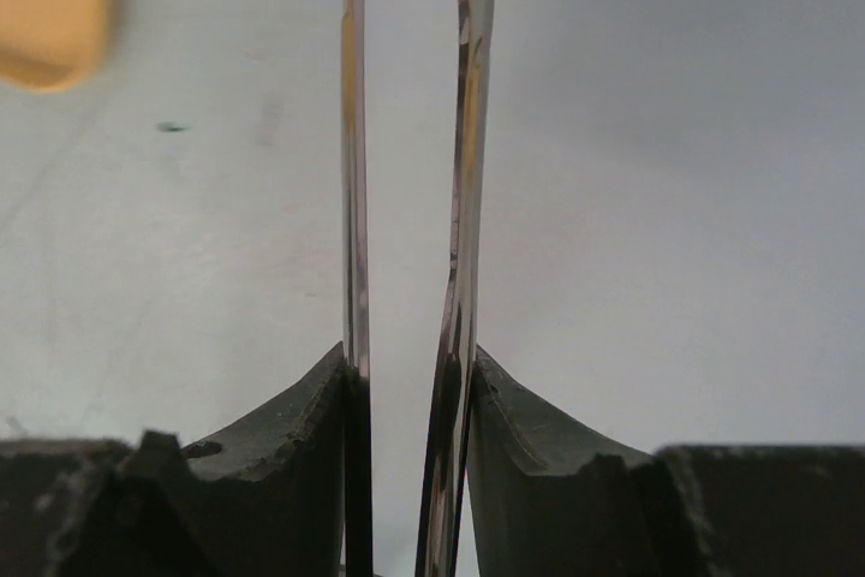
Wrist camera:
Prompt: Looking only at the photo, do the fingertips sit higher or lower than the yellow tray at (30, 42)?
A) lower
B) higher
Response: A

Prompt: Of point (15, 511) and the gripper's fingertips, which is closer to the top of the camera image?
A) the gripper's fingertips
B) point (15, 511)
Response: A

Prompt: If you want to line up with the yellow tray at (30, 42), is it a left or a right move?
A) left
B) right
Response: A

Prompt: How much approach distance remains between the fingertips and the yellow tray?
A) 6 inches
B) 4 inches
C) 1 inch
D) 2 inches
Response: A

